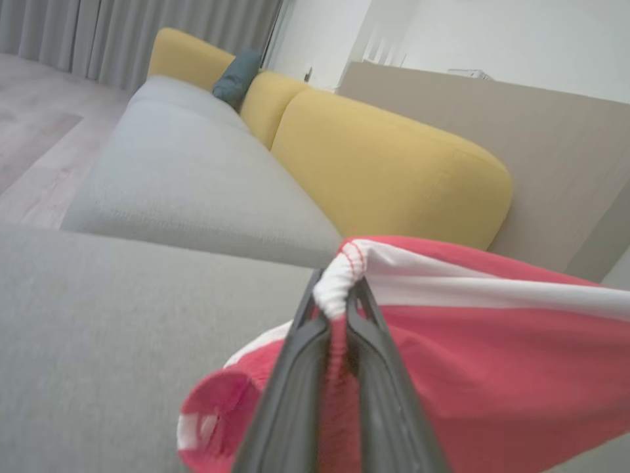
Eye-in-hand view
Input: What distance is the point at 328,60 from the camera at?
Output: From the lens, the point at 328,60 is about 2.05 m away.
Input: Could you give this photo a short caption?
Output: Gripper holding fabric near a sofa
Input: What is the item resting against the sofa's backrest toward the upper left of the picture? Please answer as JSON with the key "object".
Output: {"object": "cushion"}
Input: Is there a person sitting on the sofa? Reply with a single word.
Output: No
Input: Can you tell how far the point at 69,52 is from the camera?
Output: Along the camera's viewing axis, the point at 69,52 is 2.92 m out.
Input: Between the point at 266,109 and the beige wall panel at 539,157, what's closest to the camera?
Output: In the depth comparison of the point at 266,109 and the beige wall panel at 539,157, the closer one is the beige wall panel at 539,157.
